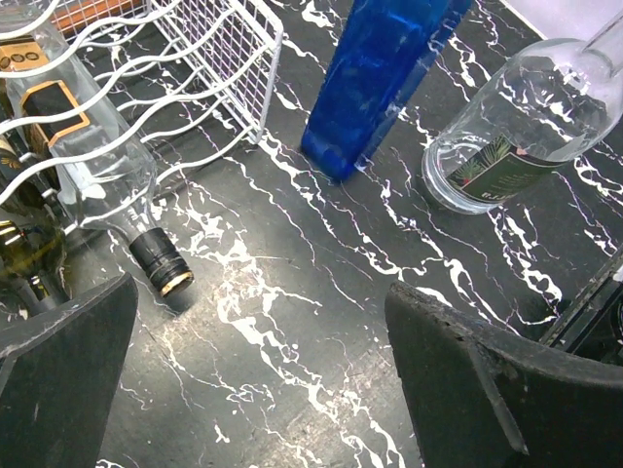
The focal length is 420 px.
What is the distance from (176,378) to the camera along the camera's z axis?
0.325 metres

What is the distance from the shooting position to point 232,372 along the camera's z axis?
33.7 centimetres

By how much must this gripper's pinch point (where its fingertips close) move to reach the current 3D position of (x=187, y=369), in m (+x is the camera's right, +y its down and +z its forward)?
(-0.081, 0.090, 0.181)

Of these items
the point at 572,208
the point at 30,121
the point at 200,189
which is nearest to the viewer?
the point at 30,121

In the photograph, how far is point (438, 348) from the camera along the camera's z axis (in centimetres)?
10.7

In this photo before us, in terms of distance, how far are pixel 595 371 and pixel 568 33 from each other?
2.165 ft

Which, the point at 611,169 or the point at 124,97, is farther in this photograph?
the point at 611,169

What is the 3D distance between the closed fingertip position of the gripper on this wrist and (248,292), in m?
0.221

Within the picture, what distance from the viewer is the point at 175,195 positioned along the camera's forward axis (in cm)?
37.7

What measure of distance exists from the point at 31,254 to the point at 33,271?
1.2 centimetres

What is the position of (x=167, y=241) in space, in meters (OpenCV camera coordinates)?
(-0.106, 0.005, 0.302)

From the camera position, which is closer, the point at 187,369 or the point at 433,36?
the point at 433,36

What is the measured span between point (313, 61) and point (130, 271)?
11.81 inches

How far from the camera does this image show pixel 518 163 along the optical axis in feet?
1.165

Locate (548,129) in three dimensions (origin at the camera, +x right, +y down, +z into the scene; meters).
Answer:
(0.172, -0.077, 0.328)

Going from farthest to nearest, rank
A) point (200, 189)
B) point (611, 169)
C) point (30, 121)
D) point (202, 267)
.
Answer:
point (611, 169), point (200, 189), point (202, 267), point (30, 121)

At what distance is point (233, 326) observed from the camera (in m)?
0.350

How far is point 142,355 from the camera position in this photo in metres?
0.324

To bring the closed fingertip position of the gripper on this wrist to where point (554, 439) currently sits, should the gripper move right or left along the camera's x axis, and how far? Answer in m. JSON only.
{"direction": "right", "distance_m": 0.055}

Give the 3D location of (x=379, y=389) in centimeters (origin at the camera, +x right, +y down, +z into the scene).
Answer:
(5.6, 13.2, 36.3)

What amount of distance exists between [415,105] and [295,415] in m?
0.347

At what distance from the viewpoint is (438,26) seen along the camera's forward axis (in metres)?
0.270

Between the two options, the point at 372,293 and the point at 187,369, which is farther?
the point at 372,293

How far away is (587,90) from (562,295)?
21.4 centimetres

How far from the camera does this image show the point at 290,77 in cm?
45.6

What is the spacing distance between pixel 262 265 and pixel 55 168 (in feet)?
0.600

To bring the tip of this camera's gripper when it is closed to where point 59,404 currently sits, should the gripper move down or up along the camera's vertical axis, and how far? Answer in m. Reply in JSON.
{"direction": "down", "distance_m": 0.020}
